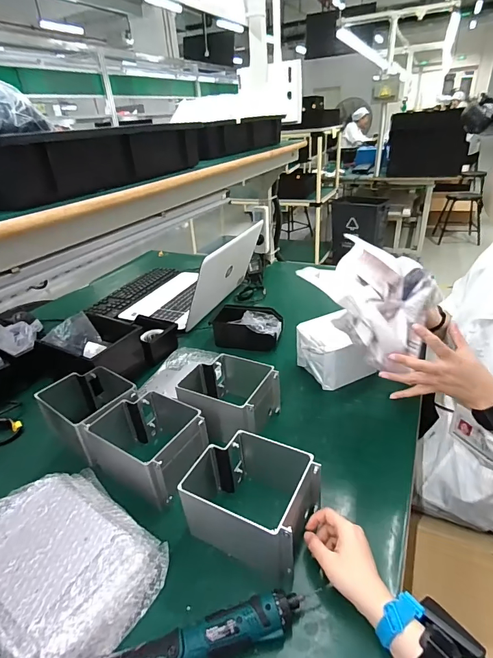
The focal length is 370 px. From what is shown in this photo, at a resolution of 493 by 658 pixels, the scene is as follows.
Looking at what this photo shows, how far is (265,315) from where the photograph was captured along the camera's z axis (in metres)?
0.96

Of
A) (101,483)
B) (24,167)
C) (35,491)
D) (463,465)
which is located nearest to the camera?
(24,167)

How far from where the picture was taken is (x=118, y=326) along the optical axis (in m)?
0.94

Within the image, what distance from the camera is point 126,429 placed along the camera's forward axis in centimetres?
65.7

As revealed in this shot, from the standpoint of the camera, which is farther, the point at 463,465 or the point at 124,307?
the point at 124,307

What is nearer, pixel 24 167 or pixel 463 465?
pixel 24 167

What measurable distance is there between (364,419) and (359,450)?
7.5cm

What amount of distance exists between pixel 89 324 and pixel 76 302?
53.9 centimetres

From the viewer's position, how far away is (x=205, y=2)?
2.940 feet

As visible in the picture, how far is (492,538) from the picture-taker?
646 mm

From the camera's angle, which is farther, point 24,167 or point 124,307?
point 124,307

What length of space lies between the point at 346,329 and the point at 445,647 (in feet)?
1.40

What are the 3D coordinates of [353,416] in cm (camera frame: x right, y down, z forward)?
(20.8, 17.0, 71.7)

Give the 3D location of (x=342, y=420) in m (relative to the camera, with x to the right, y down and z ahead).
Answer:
(0.187, 0.178, 0.713)

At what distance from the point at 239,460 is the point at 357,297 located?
1.055 ft

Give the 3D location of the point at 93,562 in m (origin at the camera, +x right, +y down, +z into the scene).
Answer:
(-0.182, 0.278, 0.436)

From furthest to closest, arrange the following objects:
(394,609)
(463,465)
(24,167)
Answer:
1. (463,465)
2. (24,167)
3. (394,609)

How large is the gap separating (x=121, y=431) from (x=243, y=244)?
2.131 ft

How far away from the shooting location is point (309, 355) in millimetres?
790

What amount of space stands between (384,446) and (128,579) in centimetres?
44.3

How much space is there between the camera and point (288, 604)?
419 millimetres

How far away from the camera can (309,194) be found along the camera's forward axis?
267.1cm

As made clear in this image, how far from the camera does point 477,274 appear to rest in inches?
29.92
